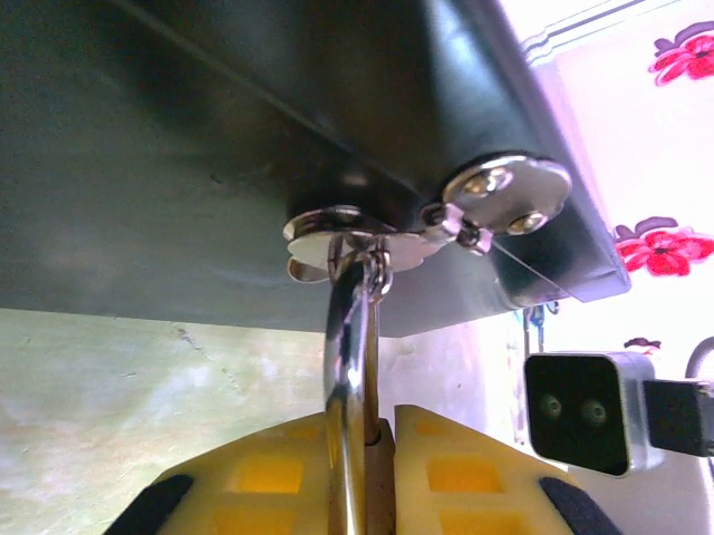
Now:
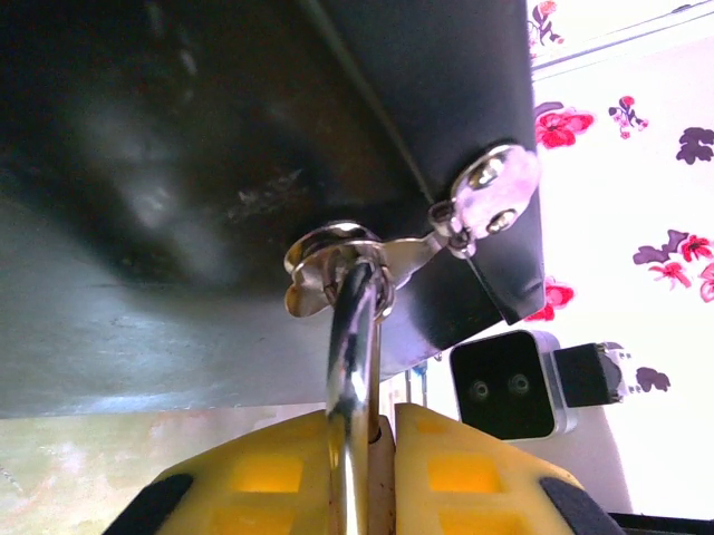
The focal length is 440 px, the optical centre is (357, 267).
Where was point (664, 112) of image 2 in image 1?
out of view
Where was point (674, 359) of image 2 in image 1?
out of view
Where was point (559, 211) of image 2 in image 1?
[703, 152]
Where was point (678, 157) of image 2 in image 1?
out of view
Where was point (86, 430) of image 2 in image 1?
[276, 348]
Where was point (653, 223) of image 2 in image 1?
out of view
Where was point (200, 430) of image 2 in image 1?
hidden
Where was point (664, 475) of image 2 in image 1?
out of view
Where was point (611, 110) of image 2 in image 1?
out of view
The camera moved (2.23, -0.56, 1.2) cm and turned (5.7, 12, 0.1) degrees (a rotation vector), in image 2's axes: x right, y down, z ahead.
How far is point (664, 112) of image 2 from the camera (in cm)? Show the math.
Match in image 1: out of view, so can't triangulate
Estimated depth ~ 63.3 cm
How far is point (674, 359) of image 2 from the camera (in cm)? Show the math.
Match in image 1: out of view, so can't triangulate
Estimated depth ~ 56.4 cm
